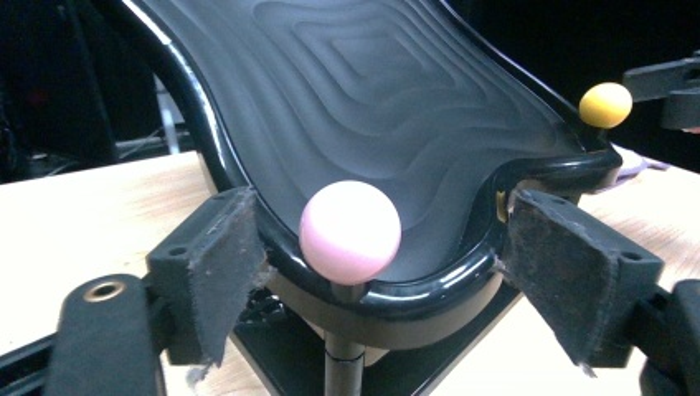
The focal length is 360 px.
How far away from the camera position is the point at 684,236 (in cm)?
35.3

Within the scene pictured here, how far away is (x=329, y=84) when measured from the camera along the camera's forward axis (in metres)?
0.202

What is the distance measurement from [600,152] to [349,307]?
204 millimetres

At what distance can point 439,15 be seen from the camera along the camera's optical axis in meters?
0.304

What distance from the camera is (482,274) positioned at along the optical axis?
0.436 ft

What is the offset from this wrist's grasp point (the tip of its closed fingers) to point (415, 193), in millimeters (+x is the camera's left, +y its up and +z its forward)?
(-22, 10, 61)

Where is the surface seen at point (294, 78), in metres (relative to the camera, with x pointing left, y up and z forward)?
(0.030, 0.065, 0.194)

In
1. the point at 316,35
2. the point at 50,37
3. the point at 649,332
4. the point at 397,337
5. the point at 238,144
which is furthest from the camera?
the point at 50,37

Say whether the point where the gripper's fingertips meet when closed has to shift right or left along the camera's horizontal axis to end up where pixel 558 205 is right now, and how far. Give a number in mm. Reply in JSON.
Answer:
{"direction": "right", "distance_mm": 42}

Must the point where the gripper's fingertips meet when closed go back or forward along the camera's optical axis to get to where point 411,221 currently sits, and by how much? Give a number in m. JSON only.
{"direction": "forward", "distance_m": 0.049}

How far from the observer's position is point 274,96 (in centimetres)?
18.1

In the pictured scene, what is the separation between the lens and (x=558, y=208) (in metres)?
0.086

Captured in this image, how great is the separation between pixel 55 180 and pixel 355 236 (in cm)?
43.6

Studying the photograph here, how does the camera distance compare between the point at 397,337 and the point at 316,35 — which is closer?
the point at 397,337

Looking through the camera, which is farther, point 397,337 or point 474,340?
point 474,340

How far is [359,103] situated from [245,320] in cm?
15.2

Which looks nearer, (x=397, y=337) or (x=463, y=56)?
(x=397, y=337)

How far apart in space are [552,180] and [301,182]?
5.80 inches

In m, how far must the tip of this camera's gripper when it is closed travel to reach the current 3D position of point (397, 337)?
0.042

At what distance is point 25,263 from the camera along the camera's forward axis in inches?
10.99

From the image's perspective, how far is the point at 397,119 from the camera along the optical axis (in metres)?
0.205

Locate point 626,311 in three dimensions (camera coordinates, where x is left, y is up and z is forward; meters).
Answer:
(-0.052, -0.021, 0.067)

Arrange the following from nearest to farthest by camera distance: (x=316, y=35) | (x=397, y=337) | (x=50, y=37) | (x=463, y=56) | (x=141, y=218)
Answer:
(x=397, y=337), (x=316, y=35), (x=463, y=56), (x=141, y=218), (x=50, y=37)

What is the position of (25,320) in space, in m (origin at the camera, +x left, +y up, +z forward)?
(0.212, -0.080, 0.233)

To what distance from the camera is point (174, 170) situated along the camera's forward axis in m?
0.423

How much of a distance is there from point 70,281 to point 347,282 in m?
0.261

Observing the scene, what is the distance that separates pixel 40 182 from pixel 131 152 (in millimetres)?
1553
